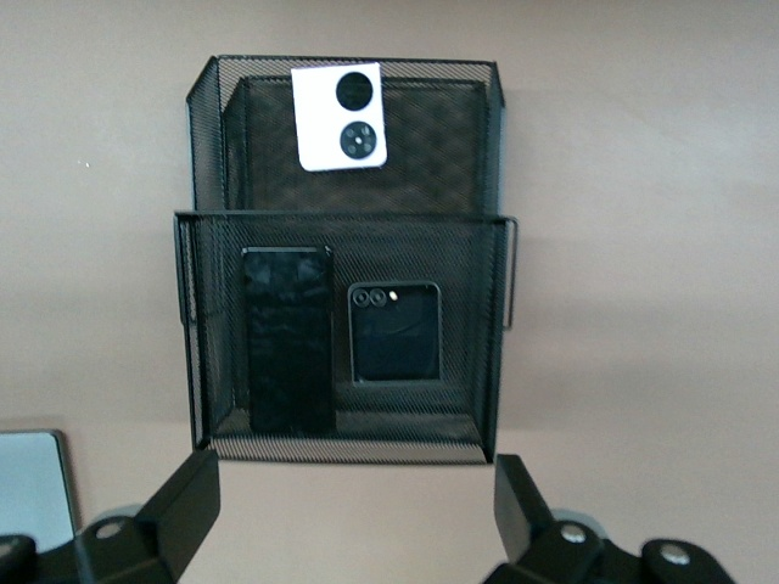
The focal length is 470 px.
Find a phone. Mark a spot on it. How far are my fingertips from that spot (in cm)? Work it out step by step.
Where the fingertips would meet: at (361, 465), depth ~ 16.4 cm
Phone: at (287, 280), depth ~ 36.8 cm
Ahead = object depth - fingertip depth = 36.8 - 16.4 = 20.4 cm
Right of the fingertips ~ -7.1 cm
Down from the fingertips ~ -7.0 cm
Distance = sqrt(ahead**2 + right**2 + down**2) = sqrt(20.4**2 + (-7.1)**2 + (-7.0)**2) = 22.7 cm
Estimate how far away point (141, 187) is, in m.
0.492
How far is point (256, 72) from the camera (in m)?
0.458
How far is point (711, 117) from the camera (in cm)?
47.7
